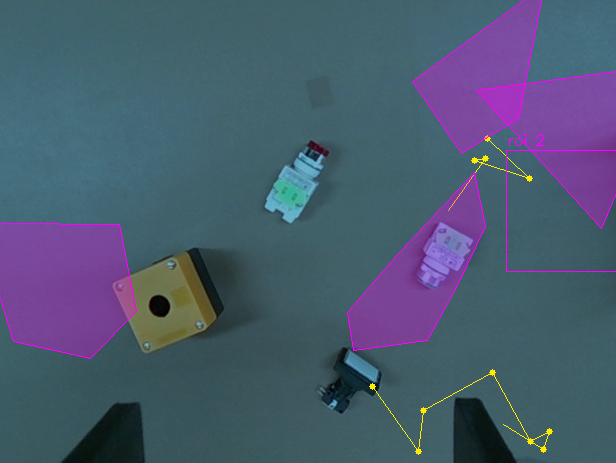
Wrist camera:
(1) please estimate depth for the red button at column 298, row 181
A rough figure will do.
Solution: About 21 inches from the camera.
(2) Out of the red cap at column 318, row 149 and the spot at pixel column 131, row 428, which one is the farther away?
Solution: I think the red cap at column 318, row 149.
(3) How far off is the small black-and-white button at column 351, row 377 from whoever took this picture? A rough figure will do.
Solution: That's 21 inches.
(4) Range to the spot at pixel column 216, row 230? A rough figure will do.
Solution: Looks like 22 inches.
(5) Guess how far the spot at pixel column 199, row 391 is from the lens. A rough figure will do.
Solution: Depth: 23 inches.
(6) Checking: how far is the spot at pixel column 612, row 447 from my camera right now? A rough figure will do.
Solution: Roughly 22 inches from the viewpoint.
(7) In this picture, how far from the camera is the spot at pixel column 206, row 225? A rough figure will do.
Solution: That's 22 inches.
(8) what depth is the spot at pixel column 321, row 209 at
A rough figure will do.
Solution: 22 inches.
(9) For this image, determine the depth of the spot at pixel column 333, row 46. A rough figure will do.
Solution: Somewhere near 21 inches.
